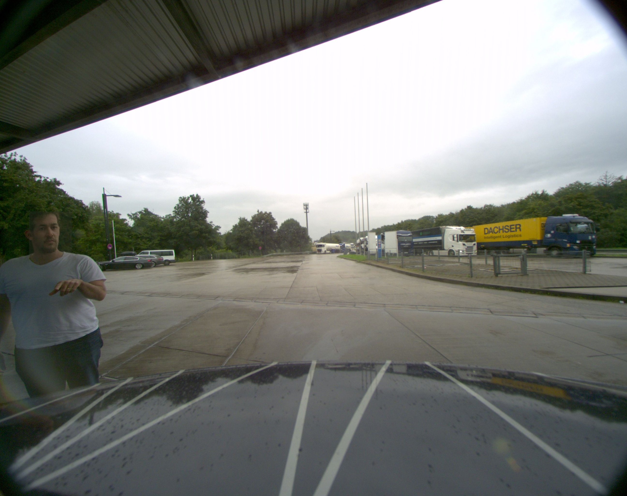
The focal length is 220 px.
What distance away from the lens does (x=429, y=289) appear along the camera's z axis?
328 inches

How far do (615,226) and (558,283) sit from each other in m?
41.5

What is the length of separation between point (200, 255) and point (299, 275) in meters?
50.7

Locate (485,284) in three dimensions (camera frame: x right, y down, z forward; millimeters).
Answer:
(6258, 1242, 8051)

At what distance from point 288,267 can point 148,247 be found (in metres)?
31.1

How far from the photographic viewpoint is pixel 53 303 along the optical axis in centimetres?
152

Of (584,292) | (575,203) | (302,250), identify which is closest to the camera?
(584,292)

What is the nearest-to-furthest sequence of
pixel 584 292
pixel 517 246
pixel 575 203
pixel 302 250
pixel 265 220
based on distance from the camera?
1. pixel 584 292
2. pixel 517 246
3. pixel 575 203
4. pixel 265 220
5. pixel 302 250

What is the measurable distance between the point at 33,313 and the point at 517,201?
5773 cm

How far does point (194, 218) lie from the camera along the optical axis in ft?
138

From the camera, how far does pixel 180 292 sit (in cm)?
917

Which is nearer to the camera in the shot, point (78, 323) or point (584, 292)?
point (78, 323)

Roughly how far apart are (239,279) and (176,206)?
38507 mm

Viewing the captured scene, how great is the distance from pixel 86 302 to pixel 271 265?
2146cm

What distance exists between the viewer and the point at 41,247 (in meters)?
1.49

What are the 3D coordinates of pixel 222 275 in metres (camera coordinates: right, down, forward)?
(-6.26, 1.70, 14.88)

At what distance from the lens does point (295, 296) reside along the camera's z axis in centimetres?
761

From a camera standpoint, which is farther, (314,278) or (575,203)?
(575,203)

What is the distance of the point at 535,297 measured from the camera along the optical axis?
641 cm

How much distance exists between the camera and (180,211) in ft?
141

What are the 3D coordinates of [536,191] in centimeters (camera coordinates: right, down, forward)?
(3929, -1042, 3908)

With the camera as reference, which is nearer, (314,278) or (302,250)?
(314,278)

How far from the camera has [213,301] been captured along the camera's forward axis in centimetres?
722
